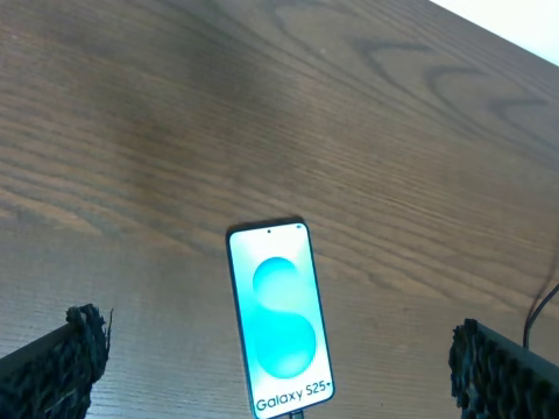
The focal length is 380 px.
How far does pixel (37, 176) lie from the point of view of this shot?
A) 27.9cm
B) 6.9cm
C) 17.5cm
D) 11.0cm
A

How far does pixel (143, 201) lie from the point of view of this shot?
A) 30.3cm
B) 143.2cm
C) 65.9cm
A

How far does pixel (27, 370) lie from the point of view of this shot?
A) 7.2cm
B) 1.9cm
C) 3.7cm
A

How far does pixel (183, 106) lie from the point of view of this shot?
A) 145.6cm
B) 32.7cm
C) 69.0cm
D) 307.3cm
B

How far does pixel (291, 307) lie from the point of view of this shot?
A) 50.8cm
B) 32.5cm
B

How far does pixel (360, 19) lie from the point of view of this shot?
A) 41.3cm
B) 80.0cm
A

